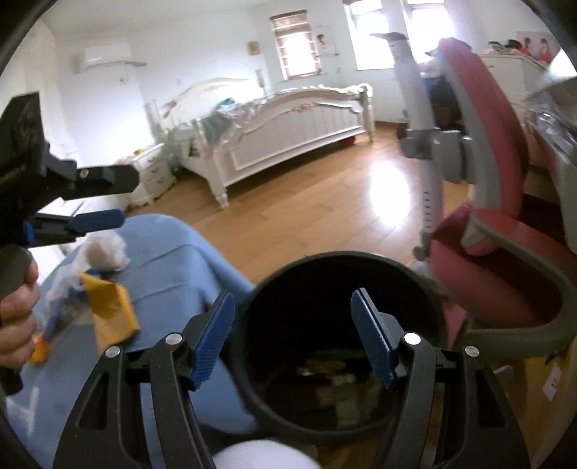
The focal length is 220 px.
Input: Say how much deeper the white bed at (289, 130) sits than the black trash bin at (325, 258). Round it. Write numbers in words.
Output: one hundred thirty-four centimetres
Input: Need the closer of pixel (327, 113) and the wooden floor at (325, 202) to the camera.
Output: the wooden floor at (325, 202)
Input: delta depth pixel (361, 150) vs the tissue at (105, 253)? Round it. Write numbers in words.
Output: one hundred eighty-six centimetres
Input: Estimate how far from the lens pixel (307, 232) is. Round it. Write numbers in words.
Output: one hundred nineteen centimetres
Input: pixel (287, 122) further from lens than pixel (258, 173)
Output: no
